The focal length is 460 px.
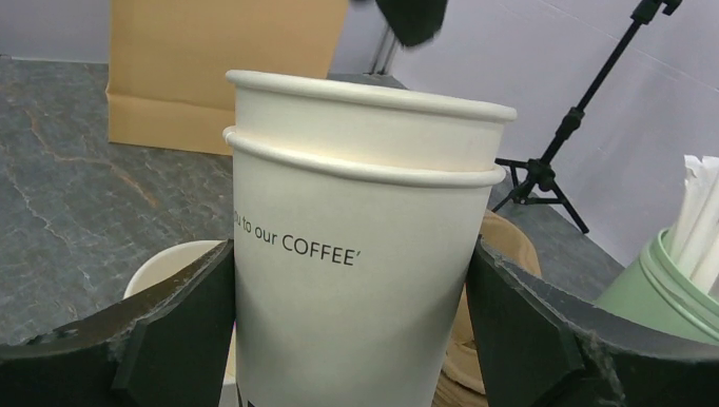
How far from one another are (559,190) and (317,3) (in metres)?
0.403

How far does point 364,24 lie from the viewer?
2.920ft

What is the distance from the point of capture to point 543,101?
2.309 feet

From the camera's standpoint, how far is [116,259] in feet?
1.183

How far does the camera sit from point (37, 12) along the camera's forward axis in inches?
22.90

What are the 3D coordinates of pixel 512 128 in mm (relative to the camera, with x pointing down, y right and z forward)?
(-125, 254, 752)

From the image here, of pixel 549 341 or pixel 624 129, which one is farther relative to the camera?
pixel 624 129

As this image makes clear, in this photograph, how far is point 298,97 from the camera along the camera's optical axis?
0.101 m

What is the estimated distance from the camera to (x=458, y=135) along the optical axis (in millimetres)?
105

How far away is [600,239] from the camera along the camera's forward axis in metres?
0.652

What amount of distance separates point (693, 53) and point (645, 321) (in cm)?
40.0

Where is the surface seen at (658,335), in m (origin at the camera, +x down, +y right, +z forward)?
(0.022, 0.050, 0.076)

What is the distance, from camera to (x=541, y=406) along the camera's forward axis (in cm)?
8.8

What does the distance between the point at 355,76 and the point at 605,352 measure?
2.714ft

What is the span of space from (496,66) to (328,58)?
1.289ft

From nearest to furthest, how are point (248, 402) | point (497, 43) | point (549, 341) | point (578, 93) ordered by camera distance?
point (549, 341) < point (248, 402) < point (578, 93) < point (497, 43)

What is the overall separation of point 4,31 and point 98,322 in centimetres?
68.3

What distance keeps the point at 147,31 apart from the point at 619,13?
587mm

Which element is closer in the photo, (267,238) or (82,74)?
(267,238)

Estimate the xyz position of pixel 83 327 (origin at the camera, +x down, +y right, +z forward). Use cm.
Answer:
(2.2, -5.0, 8.1)

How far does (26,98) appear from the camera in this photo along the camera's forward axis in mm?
482

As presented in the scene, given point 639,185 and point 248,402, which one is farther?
point 639,185

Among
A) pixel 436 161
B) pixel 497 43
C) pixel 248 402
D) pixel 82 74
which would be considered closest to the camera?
pixel 436 161
